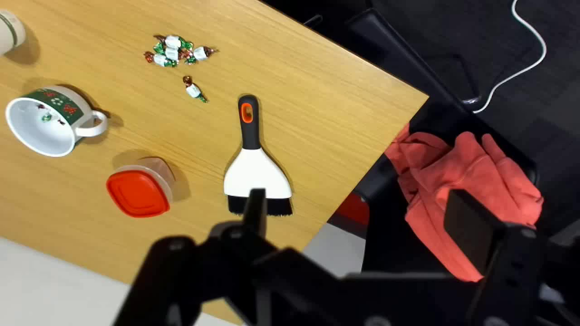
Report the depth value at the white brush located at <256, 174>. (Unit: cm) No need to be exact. ~70 cm.
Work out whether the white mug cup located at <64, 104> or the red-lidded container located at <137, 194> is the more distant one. The red-lidded container.
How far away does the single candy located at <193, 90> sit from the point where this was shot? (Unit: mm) ~605 mm.
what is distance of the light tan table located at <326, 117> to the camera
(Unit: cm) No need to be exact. ~62 cm.
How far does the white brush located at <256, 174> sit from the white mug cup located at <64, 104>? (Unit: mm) ~370 mm.
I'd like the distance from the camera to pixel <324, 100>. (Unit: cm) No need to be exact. ~60 cm.
